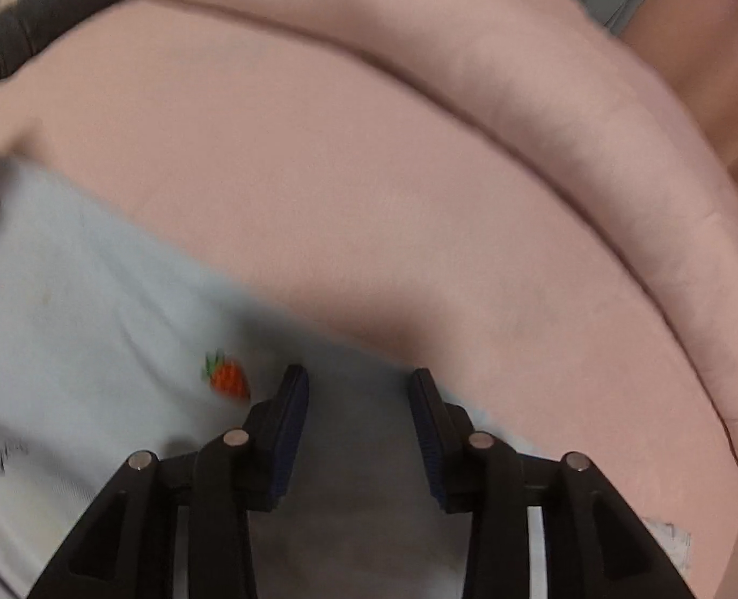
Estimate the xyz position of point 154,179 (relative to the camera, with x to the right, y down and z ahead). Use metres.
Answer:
(-0.110, -0.062, 0.135)

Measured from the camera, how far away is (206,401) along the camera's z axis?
11.2 cm

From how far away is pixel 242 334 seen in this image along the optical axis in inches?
4.93

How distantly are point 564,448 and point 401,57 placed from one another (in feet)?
0.81

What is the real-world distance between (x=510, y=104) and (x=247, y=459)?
208 mm

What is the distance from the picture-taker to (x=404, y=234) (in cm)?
16.3

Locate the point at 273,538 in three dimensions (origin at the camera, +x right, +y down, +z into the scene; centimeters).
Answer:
(-3.5, 8.9, 9.5)

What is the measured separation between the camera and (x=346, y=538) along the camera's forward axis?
100 mm

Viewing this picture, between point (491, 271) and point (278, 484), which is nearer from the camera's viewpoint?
point (278, 484)

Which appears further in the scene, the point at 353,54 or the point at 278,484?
the point at 353,54

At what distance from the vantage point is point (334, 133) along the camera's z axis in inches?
6.85

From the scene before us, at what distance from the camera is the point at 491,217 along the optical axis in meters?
0.18

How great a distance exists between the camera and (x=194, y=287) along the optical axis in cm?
12.4

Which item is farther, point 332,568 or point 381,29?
point 381,29

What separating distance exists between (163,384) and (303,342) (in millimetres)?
61

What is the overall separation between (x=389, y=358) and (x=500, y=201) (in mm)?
120

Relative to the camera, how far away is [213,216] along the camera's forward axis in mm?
138

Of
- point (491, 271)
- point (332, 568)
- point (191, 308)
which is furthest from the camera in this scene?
point (491, 271)

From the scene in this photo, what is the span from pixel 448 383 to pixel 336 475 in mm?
64

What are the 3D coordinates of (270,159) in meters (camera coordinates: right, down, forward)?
(-0.052, -0.075, 0.158)

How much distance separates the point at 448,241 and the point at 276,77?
15.9 centimetres

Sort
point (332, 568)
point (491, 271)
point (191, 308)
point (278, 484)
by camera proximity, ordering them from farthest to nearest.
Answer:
point (491, 271), point (191, 308), point (332, 568), point (278, 484)

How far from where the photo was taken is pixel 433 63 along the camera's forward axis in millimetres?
156
